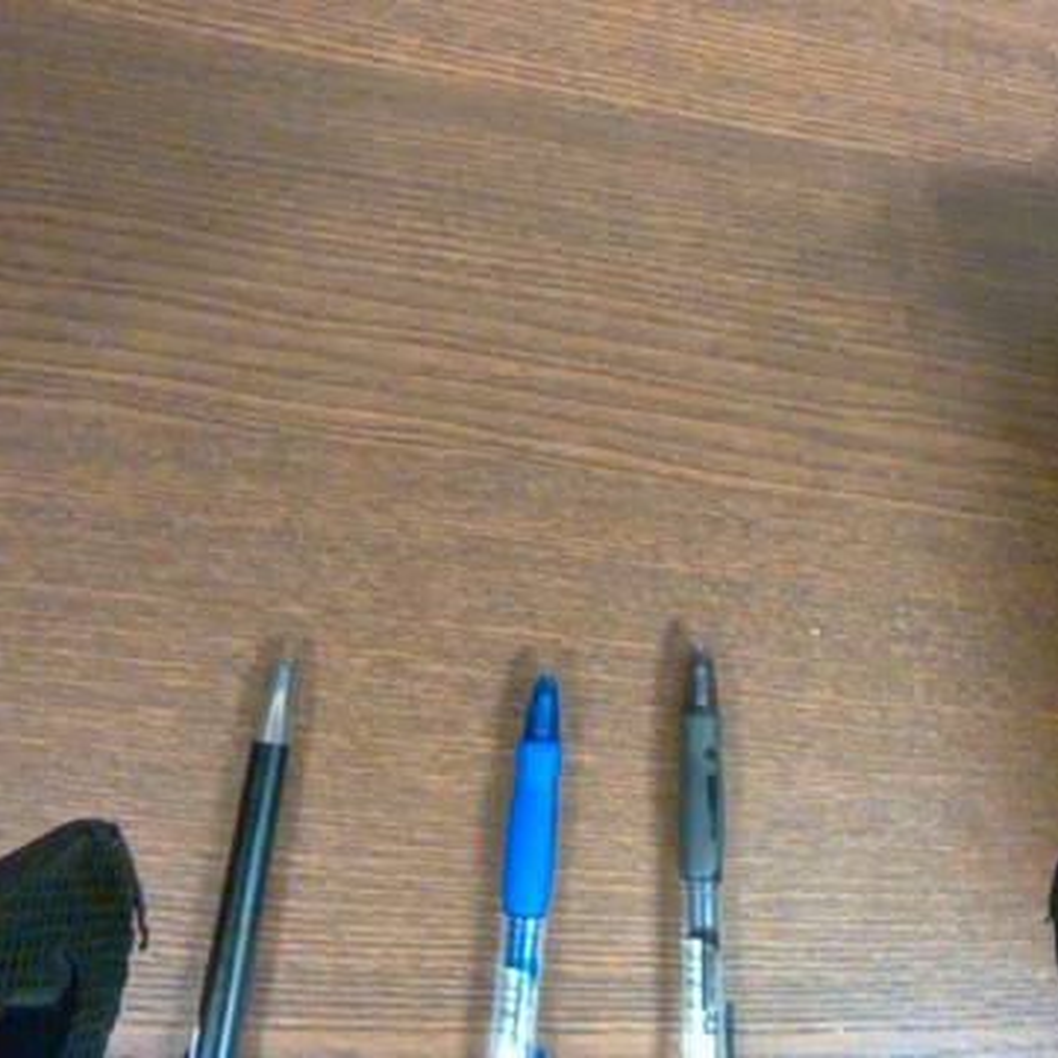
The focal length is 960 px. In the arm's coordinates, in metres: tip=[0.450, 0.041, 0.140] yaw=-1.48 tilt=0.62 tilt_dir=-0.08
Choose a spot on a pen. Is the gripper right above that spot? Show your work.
Pen: at (539, 750)
Where the gripper would land: (539, 758)
Offset right in the image ≈ 0.000 m
Offset up in the image ≈ 0.002 m
Image right, in the arm's axes = (cos(yaw), sin(yaw)) = (cos(-1.48), sin(-1.48)) = (0.091, -0.996)
Image up, in the arm's axes = (-sin(yaw), cos(yaw)) = (0.996, 0.091)
Move = offset right × image right + offset up × image up = 0.000 × (0.091, -0.996) + 0.002 × (0.996, 0.091) = (0.002, 0.000) m
Target = tip + move = (0.450, 0.041) + (0.002, 0.000) = (0.452, 0.041) m
Length of the move = √(0.002² + 0.000²) = 0.002 m
Lined up (within 0.02 m)? 0.002 < 0.02, so yes
